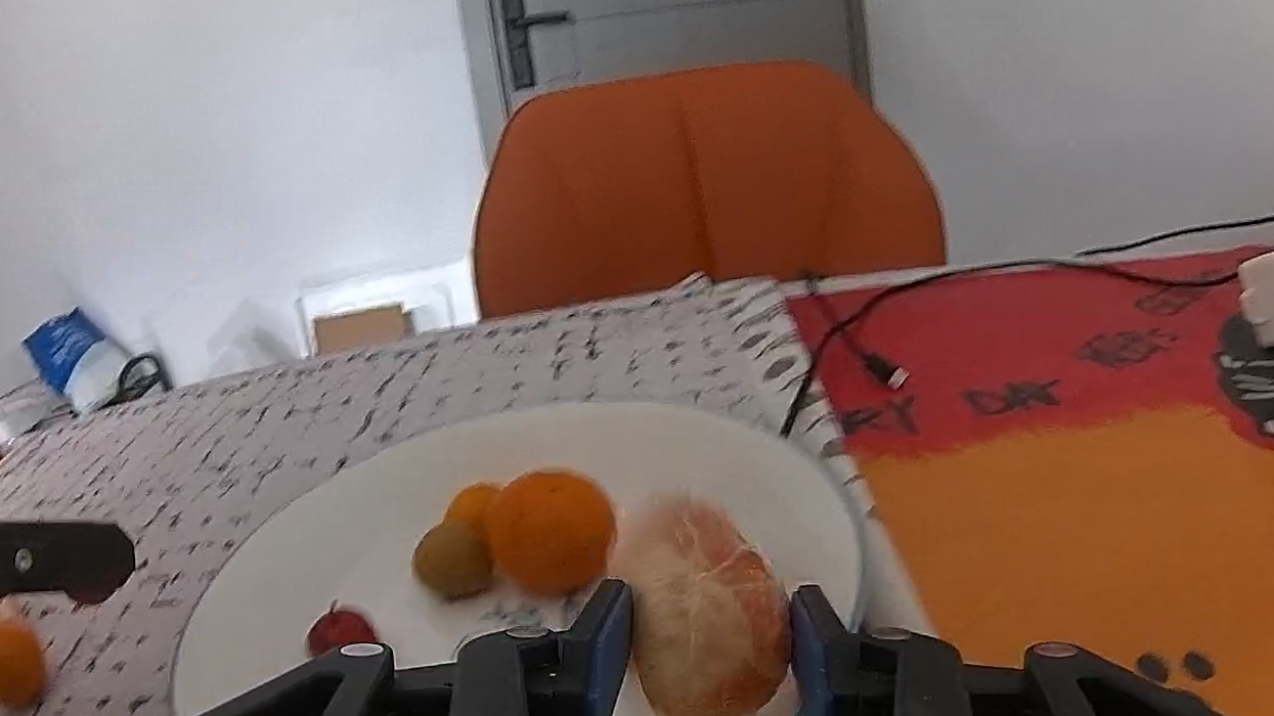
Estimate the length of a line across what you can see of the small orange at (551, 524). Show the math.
Actual size ≈ 4.0 cm
Edges: (551, 471), (551, 596)
Size in the image = 596 - 471 = 125 px
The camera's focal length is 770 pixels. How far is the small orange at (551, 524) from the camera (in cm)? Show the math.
Distance from the camera = focal length × actual size / size in the image = 770 × 4.0 / 125 = 24.6 cm
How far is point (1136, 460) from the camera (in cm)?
28.5
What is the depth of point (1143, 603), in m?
0.213
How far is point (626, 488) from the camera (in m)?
0.271
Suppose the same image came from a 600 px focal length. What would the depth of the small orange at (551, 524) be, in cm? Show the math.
Distance from the camera = focal length × actual size / size in the image = 600 × 4.0 / 125 = 19.2 cm
